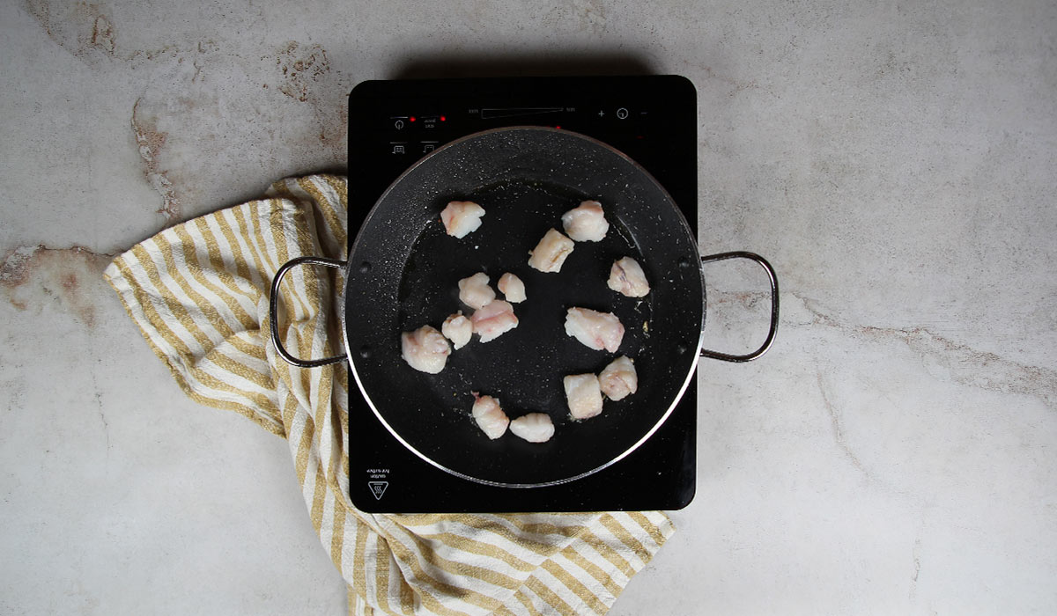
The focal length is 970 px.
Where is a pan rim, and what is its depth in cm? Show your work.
Location: (466, 474)
Edge pixels: (466, 135), (571, 480)
Span in pixels = √((571 − 466)² + (480 − 135)²) = 361 px
Physical span ≈ 28.0 cm
Depth = focal length × physical span ÷ span in pixels = 970 × 28.0 ÷ 361 = 75.2 cm
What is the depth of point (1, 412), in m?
0.86
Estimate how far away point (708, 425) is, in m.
0.85
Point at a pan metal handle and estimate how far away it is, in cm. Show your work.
Location: (276, 311)
Edge pixels: (295, 364), (298, 257)
Span in pixels = √((298 − 295)² + (364 − 257)²) = 107 px
Physical span ≈ 8.3 cm
Depth = focal length × physical span ÷ span in pixels = 970 × 8.3 ÷ 107 = 75.2 cm
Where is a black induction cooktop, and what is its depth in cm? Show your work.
Location: (498, 105)
Edge pixels: (513, 510), (523, 79)
Span in pixels = √((523 − 513)² + (510 − 79)²) = 431 px
Physical span ≈ 35.1 cm
Depth = focal length × physical span ÷ span in pixels = 970 × 35.1 ÷ 431 = 79.0 cm
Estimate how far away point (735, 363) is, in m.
0.85
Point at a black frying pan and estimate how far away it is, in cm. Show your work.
Location: (538, 348)
Edge pixels: (271, 331), (771, 272)
Span in pixels = √((771 − 271)² + (331 − 272)²) = 503 px
Physical span ≈ 41.2 cm
Depth = focal length × physical span ÷ span in pixels = 970 × 41.2 ÷ 503 = 79.5 cm
